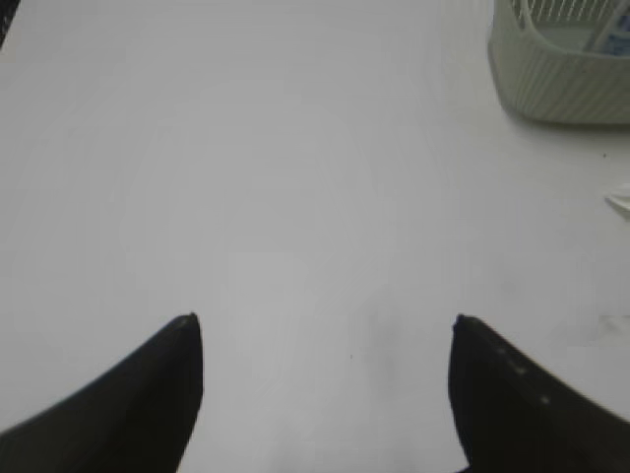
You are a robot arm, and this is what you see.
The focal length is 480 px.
Is the basket seen at x=551, y=83 positioned to the left or right of the gripper in this frame?
right
How far does the TCP still need to travel forward to reach the level of the basket seen at x=551, y=83?
33.7 cm
In the end effector frame, what up/down move lines me up with the basket seen at x=551, y=83?
3.5 cm up
